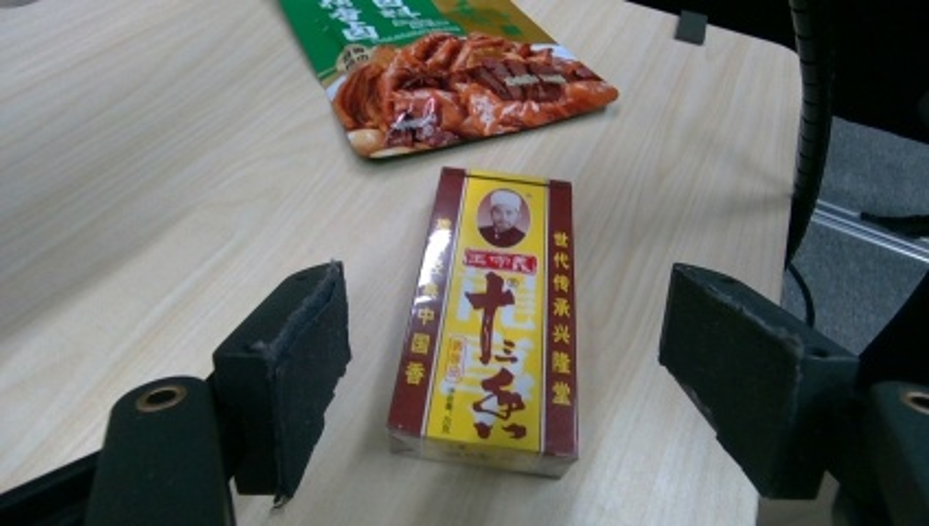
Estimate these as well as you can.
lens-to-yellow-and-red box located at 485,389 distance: 151mm
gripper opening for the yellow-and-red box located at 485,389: 57mm
